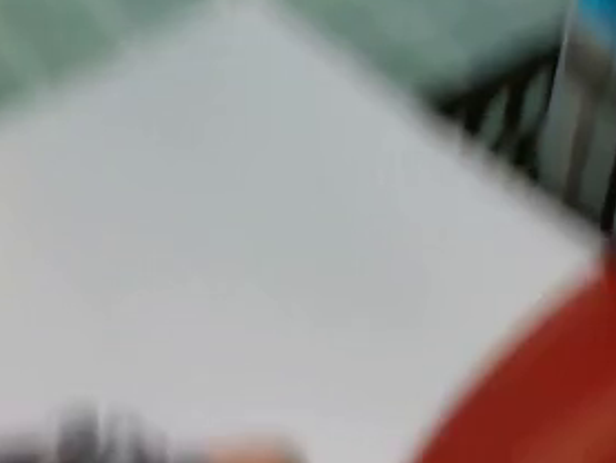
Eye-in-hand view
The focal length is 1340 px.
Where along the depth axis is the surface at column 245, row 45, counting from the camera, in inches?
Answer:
11.7
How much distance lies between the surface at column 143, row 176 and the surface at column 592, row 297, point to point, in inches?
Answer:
3.5
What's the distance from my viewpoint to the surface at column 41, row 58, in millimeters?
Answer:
443
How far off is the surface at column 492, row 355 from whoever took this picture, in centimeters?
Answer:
23.8
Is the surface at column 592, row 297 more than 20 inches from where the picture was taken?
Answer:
no
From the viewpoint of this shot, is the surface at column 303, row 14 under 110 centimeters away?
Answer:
yes
